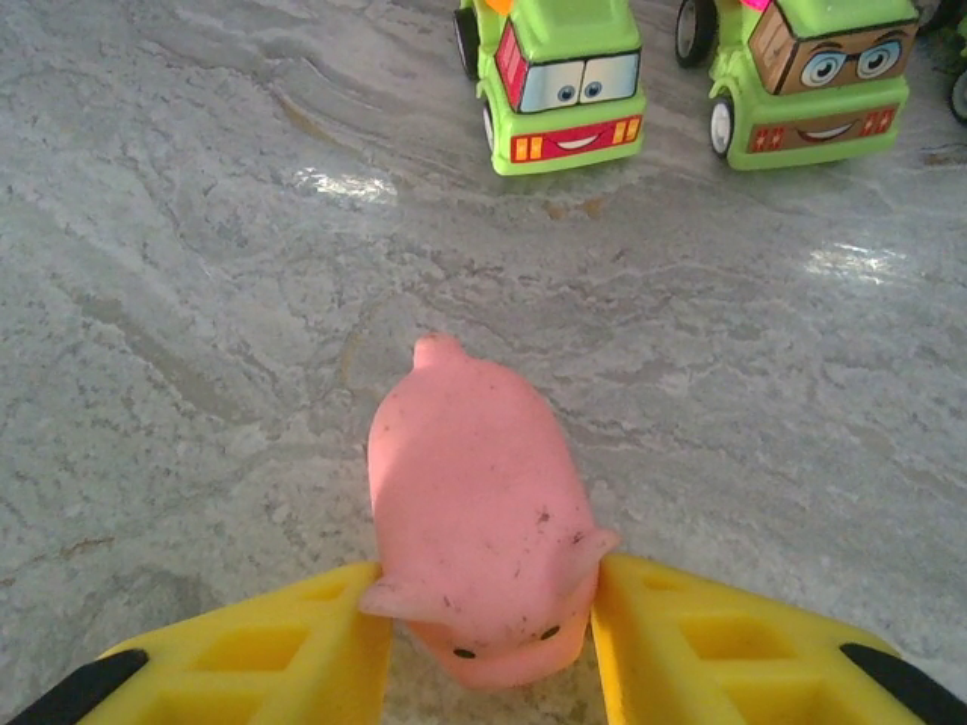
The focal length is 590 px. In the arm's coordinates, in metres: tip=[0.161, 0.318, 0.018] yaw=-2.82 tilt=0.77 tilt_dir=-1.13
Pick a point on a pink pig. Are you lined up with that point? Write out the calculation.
Pink pig: at (476, 506)
Where the gripper would land, going straight down: (492, 586)
Error right in the image ≈ 0.000 m
Error up in the image ≈ 0.010 m
Image right, in the arm's axes = (cos(yaw), sin(yaw)) = (cos(-2.82), sin(-2.82)) = (-0.949, -0.316)
Image up, in the arm's axes = (-sin(yaw), cos(yaw)) = (0.316, -0.949)
Move = error right × image right + error up × image up = 0.000 × (-0.949, -0.316) + 0.010 × (0.316, -0.949) = (0.003, -0.009) m
Goal = tip + move = (0.161, 0.318) + (0.003, -0.009) = (0.164, 0.309) m
Length of the move = √(0.003² + (-0.009)²) = 0.009 m
Lined up (within 0.02 m)? 0.009 < 0.02, so yes
